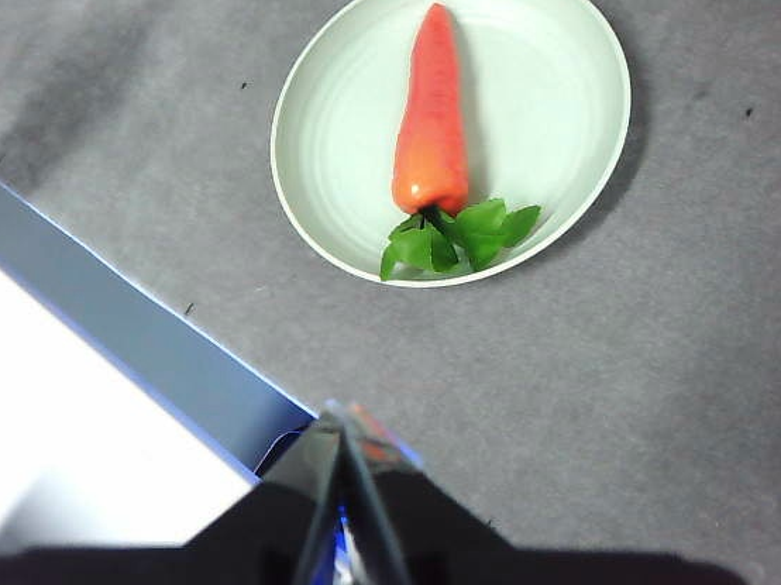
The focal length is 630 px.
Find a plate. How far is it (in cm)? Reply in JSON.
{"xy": [544, 66], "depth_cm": 36.3}
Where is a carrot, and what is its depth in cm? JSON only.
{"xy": [447, 231], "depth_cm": 33.5}
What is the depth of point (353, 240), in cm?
37.1
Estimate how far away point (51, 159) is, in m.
0.476
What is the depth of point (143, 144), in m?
0.452
